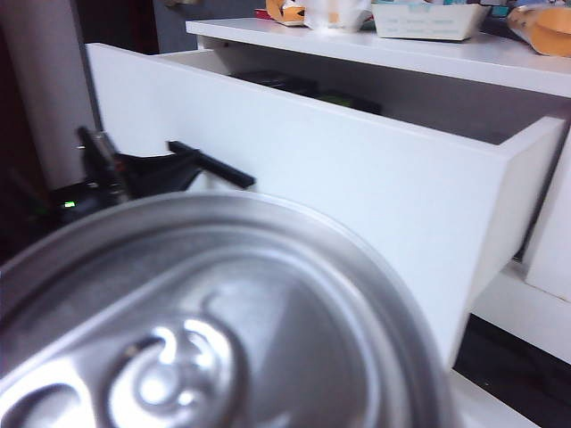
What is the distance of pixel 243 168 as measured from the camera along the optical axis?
0.422 meters

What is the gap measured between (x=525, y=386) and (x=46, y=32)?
2.153 m

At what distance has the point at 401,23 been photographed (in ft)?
1.695

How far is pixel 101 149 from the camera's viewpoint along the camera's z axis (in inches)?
14.15

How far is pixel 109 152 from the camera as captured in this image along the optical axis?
36.5 cm

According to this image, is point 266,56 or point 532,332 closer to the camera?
point 532,332

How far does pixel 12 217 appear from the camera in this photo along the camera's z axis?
323 millimetres

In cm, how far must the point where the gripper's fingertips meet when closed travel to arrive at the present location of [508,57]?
44.4

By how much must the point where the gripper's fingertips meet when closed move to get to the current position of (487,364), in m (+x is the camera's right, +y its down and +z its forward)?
(0.254, 0.151, 0.411)

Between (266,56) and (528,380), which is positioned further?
(266,56)

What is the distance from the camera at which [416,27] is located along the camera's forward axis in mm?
512

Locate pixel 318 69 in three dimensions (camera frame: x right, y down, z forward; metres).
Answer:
(0.044, -0.233, 0.660)

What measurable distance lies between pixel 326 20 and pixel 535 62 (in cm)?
29.4

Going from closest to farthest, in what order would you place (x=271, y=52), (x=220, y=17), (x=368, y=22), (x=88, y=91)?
(x=368, y=22), (x=271, y=52), (x=220, y=17), (x=88, y=91)

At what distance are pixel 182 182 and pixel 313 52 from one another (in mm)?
254

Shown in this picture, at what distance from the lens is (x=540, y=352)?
1.483 ft

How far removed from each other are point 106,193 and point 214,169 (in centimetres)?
10.8

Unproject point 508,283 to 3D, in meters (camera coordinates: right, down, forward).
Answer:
(0.241, 0.079, 0.450)

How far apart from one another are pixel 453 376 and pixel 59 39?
207.1cm

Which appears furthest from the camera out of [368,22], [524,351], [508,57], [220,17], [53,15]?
[53,15]

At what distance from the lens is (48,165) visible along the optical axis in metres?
2.139

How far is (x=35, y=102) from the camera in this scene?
195.8 centimetres

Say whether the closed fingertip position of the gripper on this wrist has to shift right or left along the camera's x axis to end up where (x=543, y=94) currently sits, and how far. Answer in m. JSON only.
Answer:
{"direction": "right", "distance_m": 0.278}

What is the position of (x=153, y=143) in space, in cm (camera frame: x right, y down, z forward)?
(-17.4, -8.9, 51.8)

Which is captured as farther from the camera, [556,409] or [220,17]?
[220,17]

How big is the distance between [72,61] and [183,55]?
1.550 metres

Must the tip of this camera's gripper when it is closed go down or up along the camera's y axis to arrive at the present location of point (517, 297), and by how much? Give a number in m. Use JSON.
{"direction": "down", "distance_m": 0.056}
